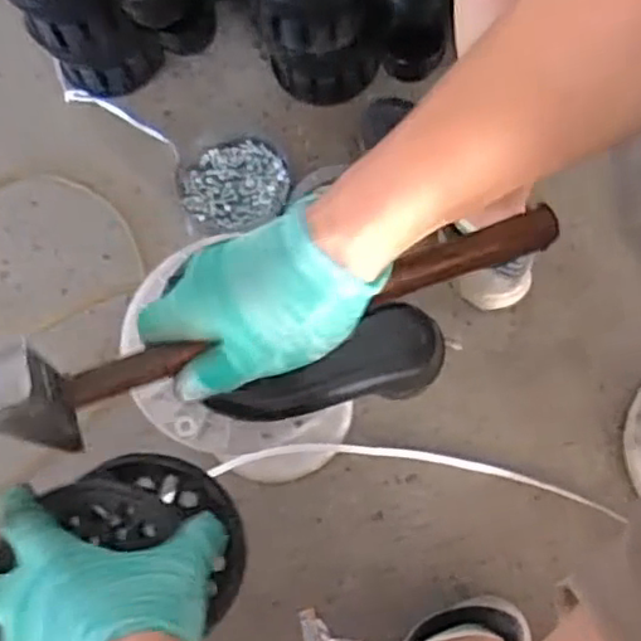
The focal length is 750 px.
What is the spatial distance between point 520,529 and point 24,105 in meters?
0.792

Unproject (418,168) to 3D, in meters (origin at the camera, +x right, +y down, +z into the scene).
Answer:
(0.047, -0.070, 0.358)

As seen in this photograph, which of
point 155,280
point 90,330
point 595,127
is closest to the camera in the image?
point 595,127

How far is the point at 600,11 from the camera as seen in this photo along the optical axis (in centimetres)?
32.8

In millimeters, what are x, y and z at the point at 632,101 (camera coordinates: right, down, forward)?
(144, -99, 349)

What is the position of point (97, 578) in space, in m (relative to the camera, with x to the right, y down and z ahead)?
(-0.116, 0.135, 0.383)

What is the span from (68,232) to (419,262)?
62.2 cm

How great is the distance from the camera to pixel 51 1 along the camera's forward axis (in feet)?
2.673

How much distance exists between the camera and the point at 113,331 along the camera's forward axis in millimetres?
864

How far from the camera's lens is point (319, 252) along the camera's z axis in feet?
1.207

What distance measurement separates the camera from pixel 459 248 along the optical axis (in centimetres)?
43.2

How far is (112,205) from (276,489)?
404mm

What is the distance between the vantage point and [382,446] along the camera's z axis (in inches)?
31.35

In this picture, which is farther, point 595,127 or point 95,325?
point 95,325

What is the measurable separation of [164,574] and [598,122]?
314 mm

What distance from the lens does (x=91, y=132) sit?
97.9 cm

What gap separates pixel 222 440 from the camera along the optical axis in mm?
606

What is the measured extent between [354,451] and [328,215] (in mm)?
465

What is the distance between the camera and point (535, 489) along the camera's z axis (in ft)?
2.519

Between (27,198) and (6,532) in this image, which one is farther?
(27,198)

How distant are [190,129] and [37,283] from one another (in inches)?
10.39

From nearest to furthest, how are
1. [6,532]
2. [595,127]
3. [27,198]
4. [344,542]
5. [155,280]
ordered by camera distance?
[595,127] < [6,532] < [155,280] < [344,542] < [27,198]

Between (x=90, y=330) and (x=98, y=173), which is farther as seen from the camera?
(x=98, y=173)
